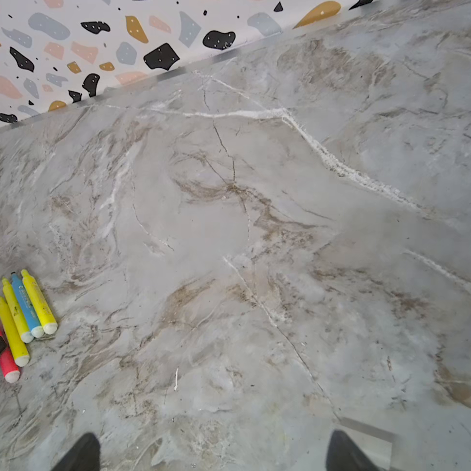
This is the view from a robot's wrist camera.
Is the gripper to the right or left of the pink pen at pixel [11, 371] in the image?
Right.
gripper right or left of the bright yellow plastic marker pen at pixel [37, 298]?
Right.
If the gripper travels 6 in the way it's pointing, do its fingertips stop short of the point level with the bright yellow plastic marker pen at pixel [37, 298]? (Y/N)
Y.
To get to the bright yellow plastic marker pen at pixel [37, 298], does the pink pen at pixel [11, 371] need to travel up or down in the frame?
Up.
